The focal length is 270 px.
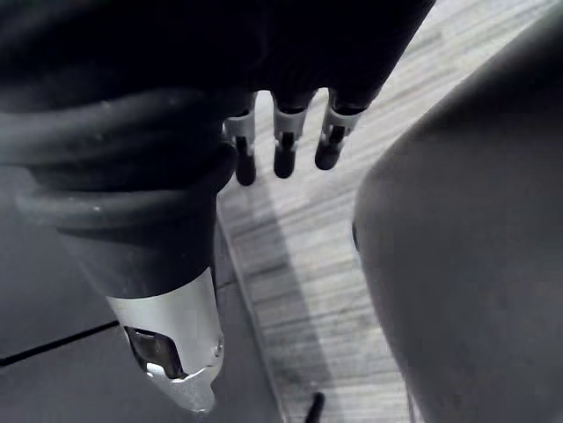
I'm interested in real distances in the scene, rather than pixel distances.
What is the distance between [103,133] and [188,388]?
0.289 feet

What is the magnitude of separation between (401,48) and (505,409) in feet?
0.548

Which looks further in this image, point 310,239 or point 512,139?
point 310,239

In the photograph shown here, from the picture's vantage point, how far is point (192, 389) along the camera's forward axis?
9.5 centimetres

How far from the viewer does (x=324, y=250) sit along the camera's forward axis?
639 millimetres

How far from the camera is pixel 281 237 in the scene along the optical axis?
2.253 ft

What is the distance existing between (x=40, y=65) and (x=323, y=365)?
2.380ft

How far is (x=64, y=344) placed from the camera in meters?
0.214

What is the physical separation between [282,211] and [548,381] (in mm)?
590

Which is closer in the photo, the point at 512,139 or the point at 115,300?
the point at 115,300

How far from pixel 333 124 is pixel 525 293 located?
12.3 cm

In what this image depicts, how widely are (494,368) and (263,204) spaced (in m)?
0.602

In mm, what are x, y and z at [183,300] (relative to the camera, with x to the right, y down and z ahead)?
(-25, 22, 74)

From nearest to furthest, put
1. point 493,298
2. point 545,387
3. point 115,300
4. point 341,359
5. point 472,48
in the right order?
point 115,300
point 545,387
point 493,298
point 472,48
point 341,359

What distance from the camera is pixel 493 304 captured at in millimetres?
133

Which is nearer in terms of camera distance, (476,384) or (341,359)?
(476,384)

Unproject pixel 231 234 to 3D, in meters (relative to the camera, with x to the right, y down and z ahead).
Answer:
(-0.121, 0.038, 0.750)

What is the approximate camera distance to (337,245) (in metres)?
0.624

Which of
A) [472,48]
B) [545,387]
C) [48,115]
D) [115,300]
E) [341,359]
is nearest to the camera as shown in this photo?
[48,115]

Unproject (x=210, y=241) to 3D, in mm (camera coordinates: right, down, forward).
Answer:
(-18, 6, 76)

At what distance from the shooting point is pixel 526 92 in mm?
92

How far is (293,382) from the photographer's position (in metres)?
0.676

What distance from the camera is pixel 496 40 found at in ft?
1.595
